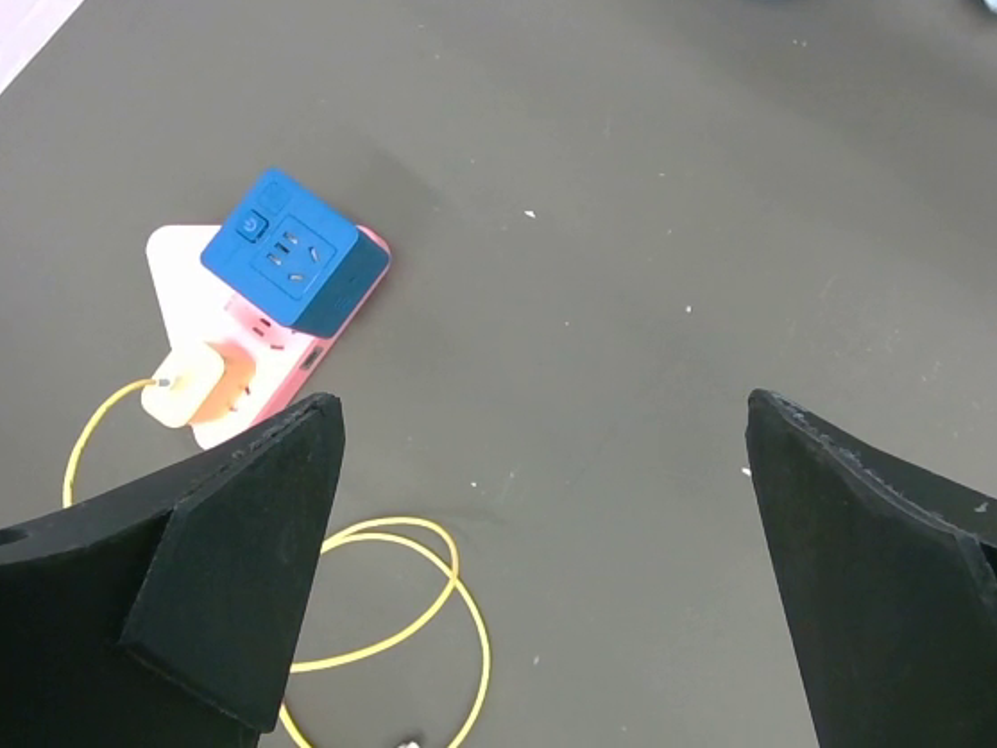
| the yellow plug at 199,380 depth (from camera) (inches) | 13.4 |
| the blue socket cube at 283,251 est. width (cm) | 7.8 |
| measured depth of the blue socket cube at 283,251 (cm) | 33.3 |
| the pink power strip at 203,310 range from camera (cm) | 38.8 |
